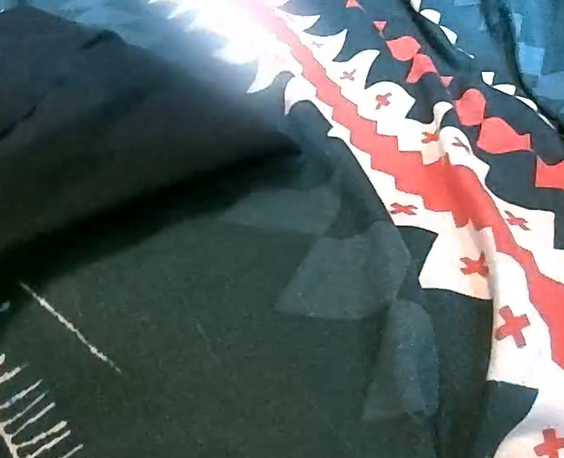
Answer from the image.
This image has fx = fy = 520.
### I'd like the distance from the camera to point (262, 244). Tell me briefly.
Point (262, 244) has a depth from the camera of 12.6 centimeters.

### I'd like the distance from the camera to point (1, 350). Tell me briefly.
Point (1, 350) has a depth from the camera of 10.0 centimeters.

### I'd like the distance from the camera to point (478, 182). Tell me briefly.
Point (478, 182) has a depth from the camera of 14.3 centimeters.

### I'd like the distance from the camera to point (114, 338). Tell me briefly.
Point (114, 338) has a depth from the camera of 10.4 centimeters.

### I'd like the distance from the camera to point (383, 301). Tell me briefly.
Point (383, 301) has a depth from the camera of 11.3 centimeters.

